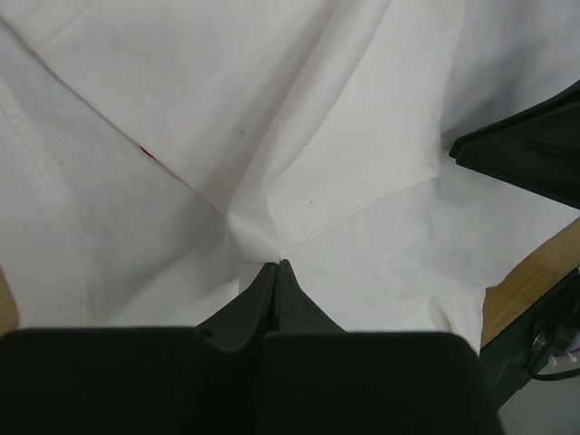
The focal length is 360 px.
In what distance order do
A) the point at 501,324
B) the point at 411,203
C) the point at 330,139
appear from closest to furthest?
the point at 330,139, the point at 411,203, the point at 501,324

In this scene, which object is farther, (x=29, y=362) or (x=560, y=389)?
(x=560, y=389)

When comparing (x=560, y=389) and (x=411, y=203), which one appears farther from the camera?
(x=560, y=389)

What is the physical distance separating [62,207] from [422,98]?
0.660ft

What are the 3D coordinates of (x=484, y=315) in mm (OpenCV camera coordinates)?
(194, 95, 355)

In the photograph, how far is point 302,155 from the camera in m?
0.184

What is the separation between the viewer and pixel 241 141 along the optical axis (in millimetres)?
168

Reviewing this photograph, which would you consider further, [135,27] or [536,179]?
[536,179]

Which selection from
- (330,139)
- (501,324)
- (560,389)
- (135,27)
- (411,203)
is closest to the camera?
(135,27)

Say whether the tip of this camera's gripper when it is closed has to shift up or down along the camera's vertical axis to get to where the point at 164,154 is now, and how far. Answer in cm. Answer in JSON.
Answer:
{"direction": "up", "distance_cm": 4.8}

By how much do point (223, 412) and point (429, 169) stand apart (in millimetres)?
222

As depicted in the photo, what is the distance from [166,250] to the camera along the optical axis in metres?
0.167

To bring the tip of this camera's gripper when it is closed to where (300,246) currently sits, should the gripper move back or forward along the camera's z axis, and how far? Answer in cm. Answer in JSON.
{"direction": "forward", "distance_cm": 5.3}

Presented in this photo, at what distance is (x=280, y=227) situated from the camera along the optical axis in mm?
189

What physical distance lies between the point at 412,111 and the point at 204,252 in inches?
5.86

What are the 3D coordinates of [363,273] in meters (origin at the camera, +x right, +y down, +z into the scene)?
(0.048, 0.034, 0.238)

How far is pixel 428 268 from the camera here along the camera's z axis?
0.272 m

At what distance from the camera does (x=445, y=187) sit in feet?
0.841

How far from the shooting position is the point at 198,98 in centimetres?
15.3

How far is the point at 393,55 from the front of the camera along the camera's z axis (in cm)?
19.6

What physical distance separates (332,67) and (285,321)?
0.133 m

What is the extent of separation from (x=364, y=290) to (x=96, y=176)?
0.579 feet

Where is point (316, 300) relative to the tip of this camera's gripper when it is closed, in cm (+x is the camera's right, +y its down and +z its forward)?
(2.2, 3.1, 7.4)

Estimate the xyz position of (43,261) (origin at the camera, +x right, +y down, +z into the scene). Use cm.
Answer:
(-10.1, 1.6, 14.3)

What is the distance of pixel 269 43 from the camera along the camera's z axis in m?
0.160

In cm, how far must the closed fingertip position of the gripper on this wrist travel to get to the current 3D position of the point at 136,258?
6.6

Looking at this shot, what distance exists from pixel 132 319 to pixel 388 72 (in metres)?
0.187
